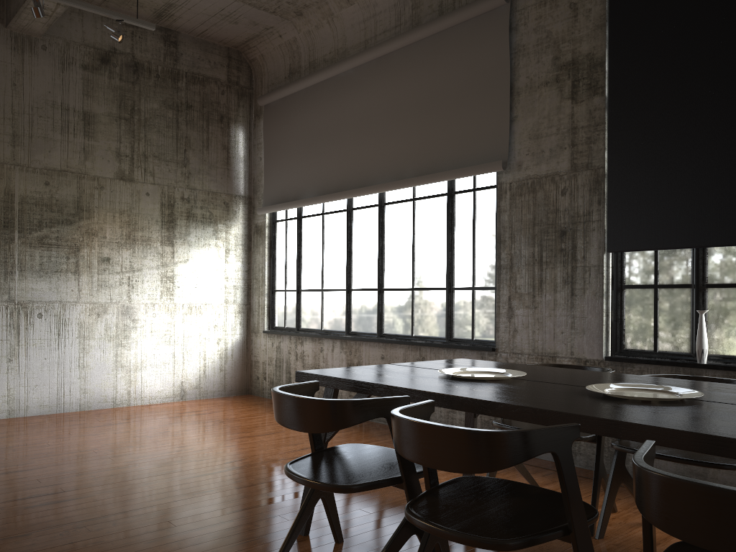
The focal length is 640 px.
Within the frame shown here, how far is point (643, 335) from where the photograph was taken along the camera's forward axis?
17.4ft

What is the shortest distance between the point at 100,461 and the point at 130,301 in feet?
11.1

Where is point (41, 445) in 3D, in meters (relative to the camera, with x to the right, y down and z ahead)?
(-3.21, 1.66, 6.22)

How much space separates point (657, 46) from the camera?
17.2 feet

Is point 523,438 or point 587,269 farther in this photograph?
point 587,269

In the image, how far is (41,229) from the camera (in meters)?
7.91

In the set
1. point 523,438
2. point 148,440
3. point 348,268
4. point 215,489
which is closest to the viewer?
point 523,438

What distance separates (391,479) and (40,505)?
9.22ft

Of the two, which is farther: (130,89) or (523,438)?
(130,89)

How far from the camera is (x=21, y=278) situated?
25.4 ft

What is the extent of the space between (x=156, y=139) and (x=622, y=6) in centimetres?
616

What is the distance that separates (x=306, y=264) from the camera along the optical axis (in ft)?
29.3

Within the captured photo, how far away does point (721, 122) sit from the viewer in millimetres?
4852

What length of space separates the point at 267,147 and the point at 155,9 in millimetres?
2310

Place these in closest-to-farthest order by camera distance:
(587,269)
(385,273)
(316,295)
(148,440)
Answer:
(587,269) → (148,440) → (385,273) → (316,295)

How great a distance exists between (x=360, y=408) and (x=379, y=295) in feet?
15.8

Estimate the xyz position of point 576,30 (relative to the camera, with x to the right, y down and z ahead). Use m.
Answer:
(1.87, -2.20, 5.79)

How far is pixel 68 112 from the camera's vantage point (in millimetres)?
8167

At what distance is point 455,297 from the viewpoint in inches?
271

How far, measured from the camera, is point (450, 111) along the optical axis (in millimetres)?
6840

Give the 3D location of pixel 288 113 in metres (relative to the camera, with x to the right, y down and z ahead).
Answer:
(-1.12, -2.30, 9.12)

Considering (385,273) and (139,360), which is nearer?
(385,273)

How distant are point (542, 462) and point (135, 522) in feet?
11.5
